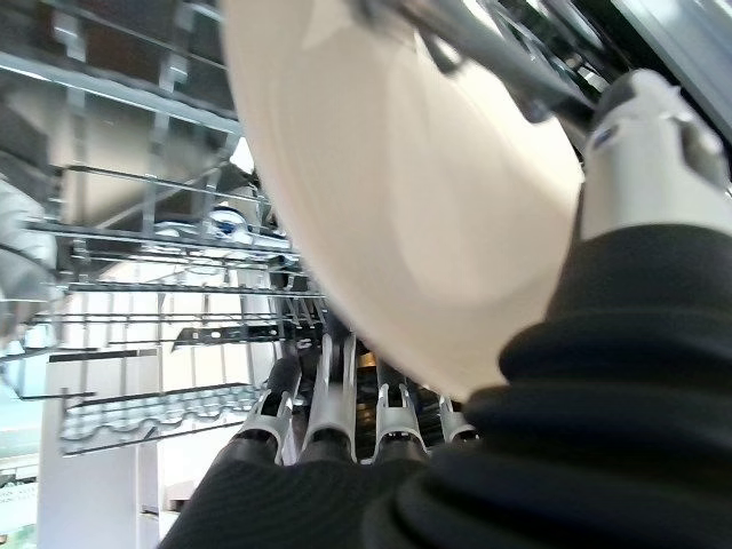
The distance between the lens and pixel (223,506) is 2.3 inches.
